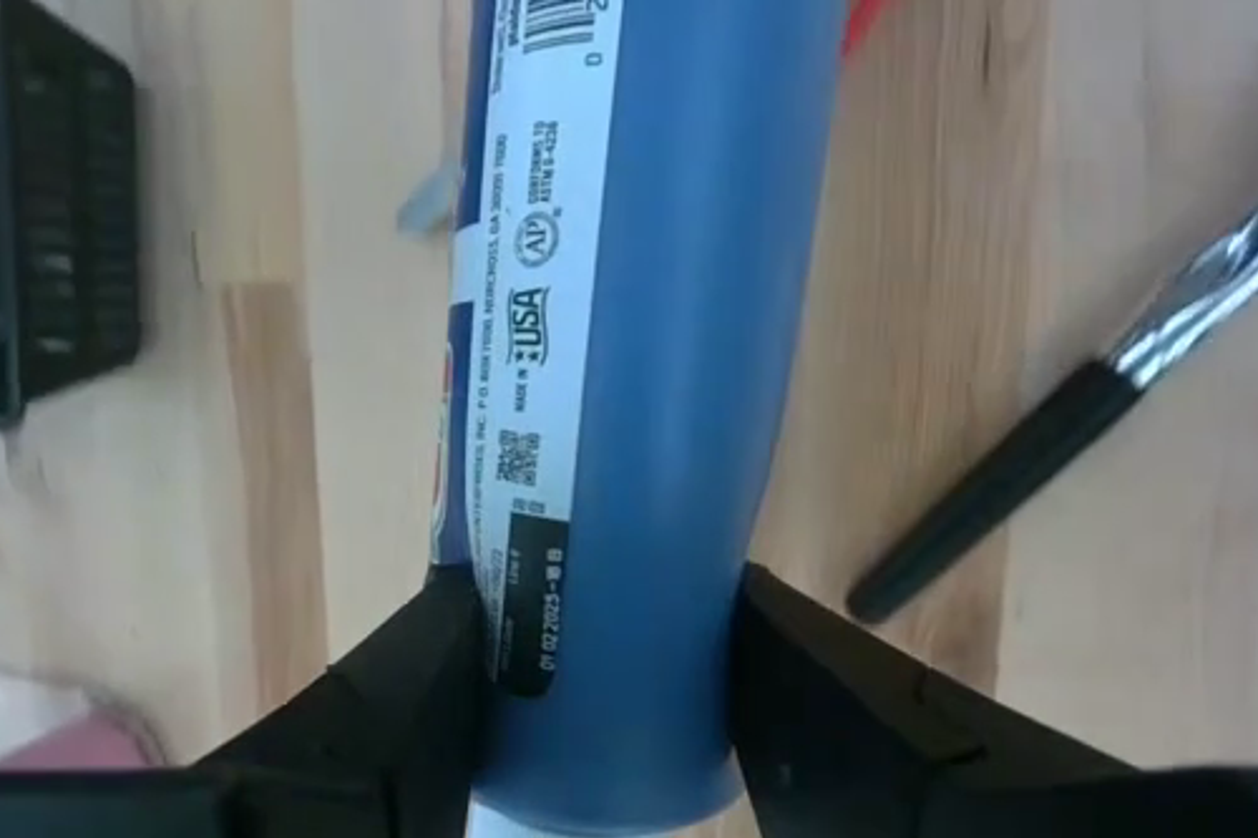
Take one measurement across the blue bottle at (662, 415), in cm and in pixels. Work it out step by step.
Actual size ≈ 3.7 cm
Opposite edges: (450, 397), (779, 425)
Apparent size = sqrt((779 - 450)^2 + (425 - 397)^2) = 330 px
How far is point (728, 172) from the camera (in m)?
0.081
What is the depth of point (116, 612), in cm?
27.1
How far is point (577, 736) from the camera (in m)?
0.086
